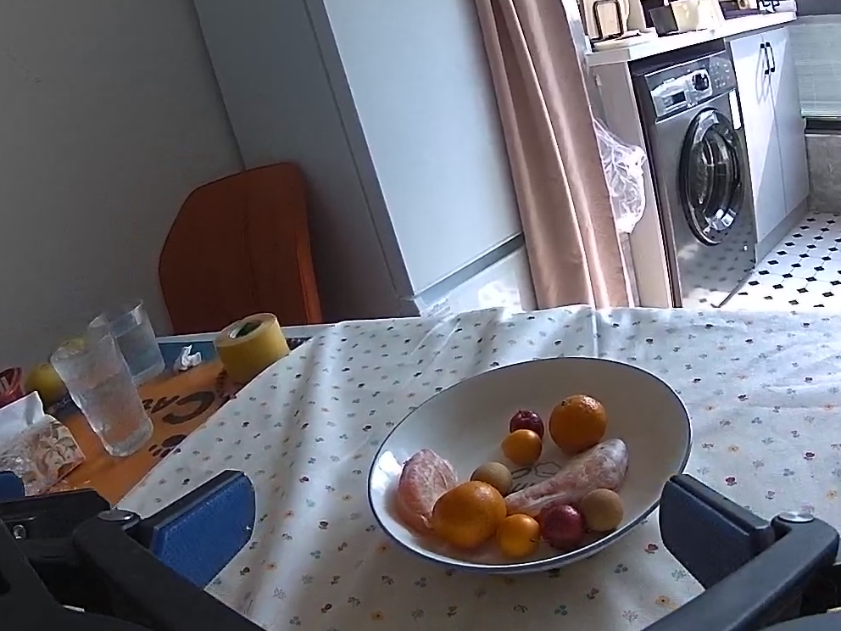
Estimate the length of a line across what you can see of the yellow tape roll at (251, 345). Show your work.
Actual size ≈ 7.9 cm
Opposite edges: (221, 362), (282, 331)
Size in the image = sqrt((282 - 221)^2 + (362 - 331)^2) = 68 px
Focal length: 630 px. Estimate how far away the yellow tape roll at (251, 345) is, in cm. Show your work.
Distance = focal length * actual size / size in the image = 630 * 7.9 / 68 = 73.2 cm
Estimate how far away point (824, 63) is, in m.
2.26
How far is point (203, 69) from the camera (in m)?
1.37
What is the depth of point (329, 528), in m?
0.42
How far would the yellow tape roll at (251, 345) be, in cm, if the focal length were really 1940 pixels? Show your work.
Distance = focal length * actual size / size in the image = 1940 * 7.9 / 68 = 225.4 cm
